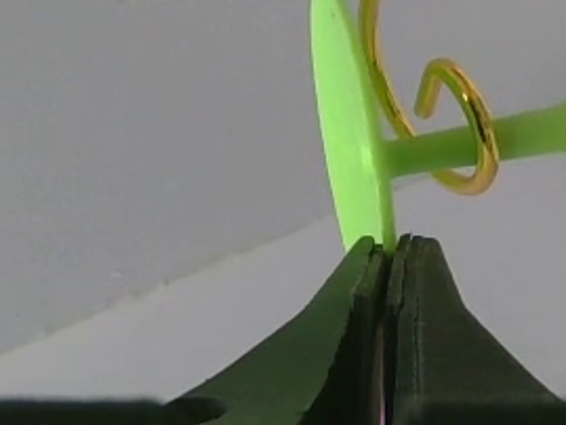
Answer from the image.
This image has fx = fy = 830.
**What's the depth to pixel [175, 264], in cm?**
55.4 cm

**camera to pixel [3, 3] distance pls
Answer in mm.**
393 mm

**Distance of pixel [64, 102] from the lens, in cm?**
44.0 cm

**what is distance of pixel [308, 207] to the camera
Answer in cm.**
56.5 cm

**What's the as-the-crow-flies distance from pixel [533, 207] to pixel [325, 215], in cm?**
14.5 cm

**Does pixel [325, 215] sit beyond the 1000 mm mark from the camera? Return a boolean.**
False

